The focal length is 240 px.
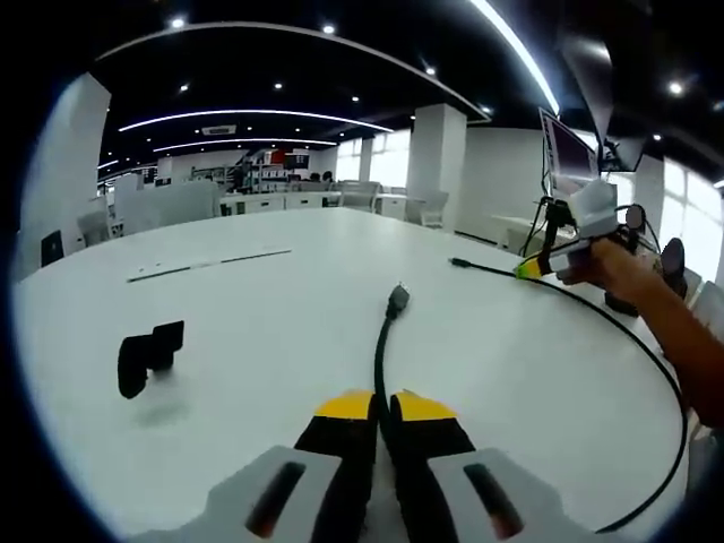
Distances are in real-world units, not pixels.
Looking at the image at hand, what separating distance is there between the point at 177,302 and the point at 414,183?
14.928 ft

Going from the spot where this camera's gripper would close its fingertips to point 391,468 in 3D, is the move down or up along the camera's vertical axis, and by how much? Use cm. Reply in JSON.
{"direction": "down", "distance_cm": 3.0}

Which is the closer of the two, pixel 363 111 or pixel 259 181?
pixel 363 111

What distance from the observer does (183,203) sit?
712mm

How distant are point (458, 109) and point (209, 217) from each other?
469.1cm

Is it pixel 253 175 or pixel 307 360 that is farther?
pixel 253 175

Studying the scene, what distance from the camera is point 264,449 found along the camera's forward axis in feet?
0.272

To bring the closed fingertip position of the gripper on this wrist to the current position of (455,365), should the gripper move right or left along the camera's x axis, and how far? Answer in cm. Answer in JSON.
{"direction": "right", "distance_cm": 5.8}

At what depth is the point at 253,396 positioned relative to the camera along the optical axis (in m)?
0.113

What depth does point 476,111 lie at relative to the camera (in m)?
3.346

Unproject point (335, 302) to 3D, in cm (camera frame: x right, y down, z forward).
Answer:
(-4.0, 2.4, 22.8)

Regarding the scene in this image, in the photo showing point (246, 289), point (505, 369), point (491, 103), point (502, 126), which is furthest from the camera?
point (502, 126)

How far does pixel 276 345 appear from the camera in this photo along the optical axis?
16.0 centimetres

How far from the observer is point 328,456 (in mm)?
56

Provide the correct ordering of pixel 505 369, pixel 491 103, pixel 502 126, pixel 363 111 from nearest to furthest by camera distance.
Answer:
pixel 505 369
pixel 491 103
pixel 502 126
pixel 363 111

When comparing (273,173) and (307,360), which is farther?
(273,173)

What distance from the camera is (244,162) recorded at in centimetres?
468.6

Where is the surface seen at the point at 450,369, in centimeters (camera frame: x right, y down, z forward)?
(5.1, 6.4, 15.1)

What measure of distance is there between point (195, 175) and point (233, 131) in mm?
1551

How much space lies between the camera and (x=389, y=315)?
202mm

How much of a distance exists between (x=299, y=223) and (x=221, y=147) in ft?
22.458

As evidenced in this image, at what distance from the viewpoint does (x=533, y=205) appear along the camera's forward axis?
3.659 meters

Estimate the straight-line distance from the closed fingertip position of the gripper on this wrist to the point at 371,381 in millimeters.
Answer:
20

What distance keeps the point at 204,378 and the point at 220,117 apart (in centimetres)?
619.3

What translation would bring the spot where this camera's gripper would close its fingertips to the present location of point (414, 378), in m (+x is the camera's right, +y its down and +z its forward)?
(0.027, 0.014, 0.018)

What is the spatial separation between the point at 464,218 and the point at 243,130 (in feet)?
20.251

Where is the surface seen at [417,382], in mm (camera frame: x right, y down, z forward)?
(26, 67, 139)
